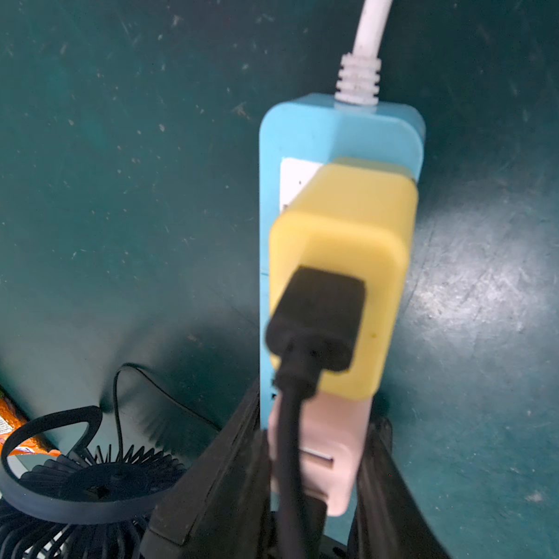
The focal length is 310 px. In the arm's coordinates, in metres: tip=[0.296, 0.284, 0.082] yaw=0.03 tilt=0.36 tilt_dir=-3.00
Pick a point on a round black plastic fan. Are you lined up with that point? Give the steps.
Round black plastic fan: at (75, 509)
Where the gripper would land: (358, 312)
Offset right in the picture ≈ -0.138 m
Offset up in the picture ≈ -0.109 m
Picture right, in the arm's axes = (cos(yaw), sin(yaw)) = (cos(0.03), sin(0.03)) = (1.000, 0.030)
Picture up, in the arm's axes = (-sin(yaw), cos(yaw)) = (-0.030, 1.000)
Move = offset right × picture right + offset up × picture up = -0.138 × (1.000, 0.030) + (-0.109) × (-0.030, 1.000) = (-0.135, -0.113) m
Target = tip + move = (0.296, 0.284) + (-0.135, -0.113) = (0.161, 0.171) m
Distance to move = √((-0.135)² + (-0.113)²) = 0.176 m
Lined up (within 0.02 m)? 0.176 ≥ 0.02, so no
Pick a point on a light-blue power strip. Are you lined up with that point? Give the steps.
Light-blue power strip: at (314, 131)
Where the gripper would land: (358, 312)
Offset right in the picture ≈ -0.010 m
Offset up in the picture ≈ 0.081 m
Picture right, in the arm's axes = (cos(yaw), sin(yaw)) = (cos(0.03), sin(0.03)) = (1.000, 0.030)
Picture up, in the arm's axes = (-sin(yaw), cos(yaw)) = (-0.030, 1.000)
Move = offset right × picture right + offset up × picture up = -0.010 × (1.000, 0.030) + 0.081 × (-0.030, 1.000) = (-0.012, 0.081) m
Target = tip + move = (0.296, 0.284) + (-0.012, 0.081) = (0.284, 0.365) m
Distance to move = √((-0.012)² + 0.081²) = 0.082 m
Lined up (within 0.02 m)? 0.082 ≥ 0.02, so no
